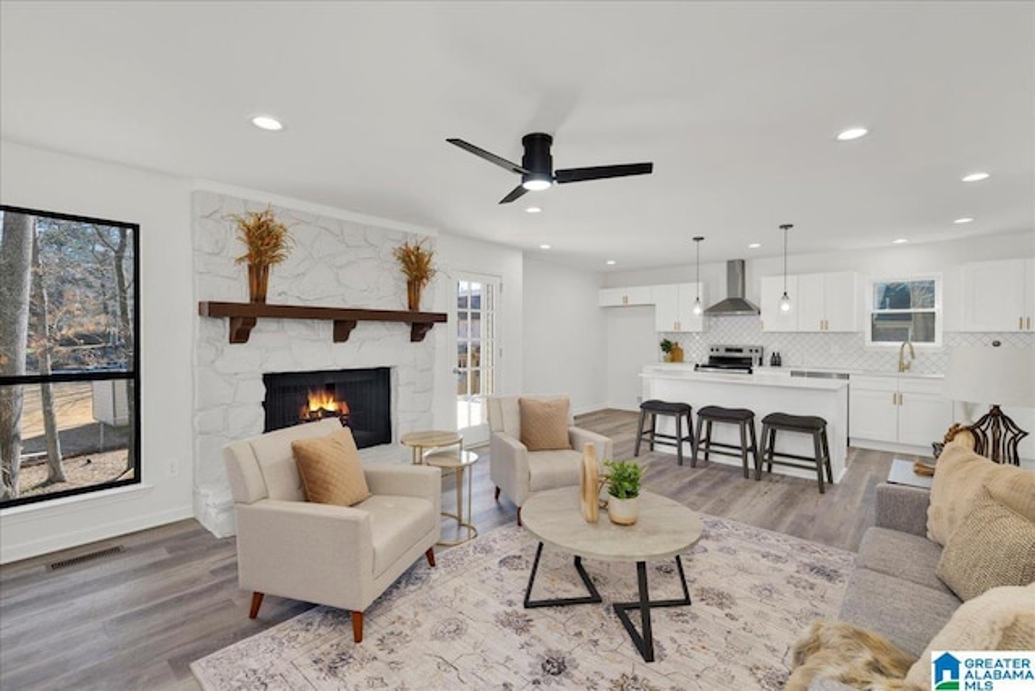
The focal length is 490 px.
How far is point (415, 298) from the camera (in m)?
5.016
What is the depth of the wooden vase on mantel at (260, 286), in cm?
382.4
